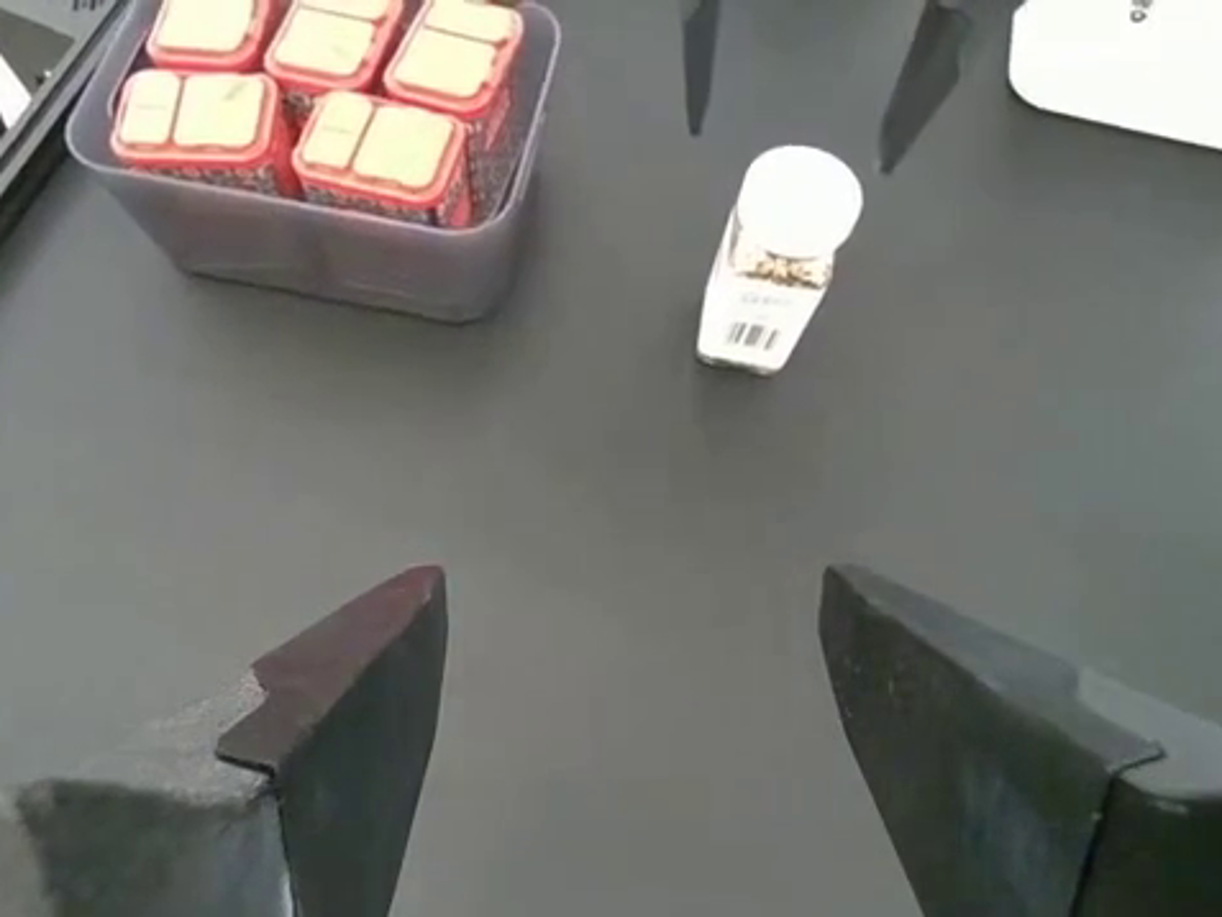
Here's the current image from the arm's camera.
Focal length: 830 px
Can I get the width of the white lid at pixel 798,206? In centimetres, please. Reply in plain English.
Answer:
The white lid at pixel 798,206 is roughly 4.4 centimetres across.
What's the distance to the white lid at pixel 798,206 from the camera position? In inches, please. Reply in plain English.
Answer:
The white lid at pixel 798,206 appears at a camera distance of 12.3 inches.
